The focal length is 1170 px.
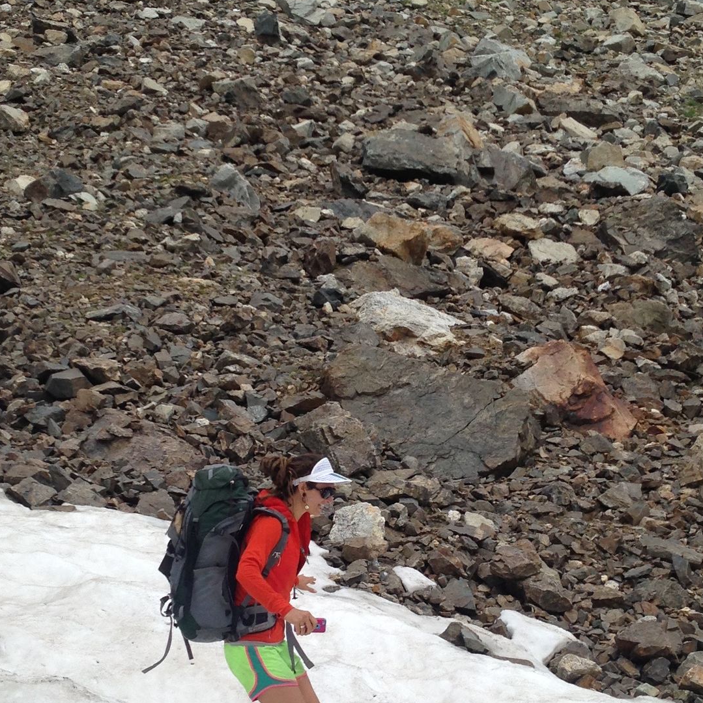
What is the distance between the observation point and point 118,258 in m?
11.6

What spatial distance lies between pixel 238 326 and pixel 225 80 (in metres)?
5.13

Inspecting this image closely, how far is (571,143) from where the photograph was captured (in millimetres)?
15072

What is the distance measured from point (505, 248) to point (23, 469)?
6.05 meters

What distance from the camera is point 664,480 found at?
970cm

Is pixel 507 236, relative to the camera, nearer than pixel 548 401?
No

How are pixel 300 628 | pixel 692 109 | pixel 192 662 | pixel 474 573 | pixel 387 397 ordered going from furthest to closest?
pixel 692 109, pixel 387 397, pixel 474 573, pixel 192 662, pixel 300 628

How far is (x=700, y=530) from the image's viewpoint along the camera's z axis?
30.0 feet

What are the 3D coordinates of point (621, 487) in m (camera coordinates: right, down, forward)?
(2.17, 1.09, 9.44)

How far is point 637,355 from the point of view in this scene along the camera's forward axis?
1136cm

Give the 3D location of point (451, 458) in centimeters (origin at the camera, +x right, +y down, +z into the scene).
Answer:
(82, 88, 964)

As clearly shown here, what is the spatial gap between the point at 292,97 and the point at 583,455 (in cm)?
702

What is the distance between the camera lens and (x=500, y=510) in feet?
30.1

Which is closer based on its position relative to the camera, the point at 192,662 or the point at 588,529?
the point at 192,662

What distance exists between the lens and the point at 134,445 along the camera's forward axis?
9.28 m

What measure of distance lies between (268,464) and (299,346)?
5.97m

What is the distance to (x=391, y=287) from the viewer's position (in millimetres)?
11825

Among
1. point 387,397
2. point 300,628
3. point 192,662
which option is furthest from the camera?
point 387,397

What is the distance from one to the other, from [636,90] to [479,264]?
572 cm

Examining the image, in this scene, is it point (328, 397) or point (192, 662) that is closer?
point (192, 662)

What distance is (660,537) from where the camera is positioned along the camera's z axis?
8.99 metres

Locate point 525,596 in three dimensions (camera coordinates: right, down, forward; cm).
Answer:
(124, 175, 834)

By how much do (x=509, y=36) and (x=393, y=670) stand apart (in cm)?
1280
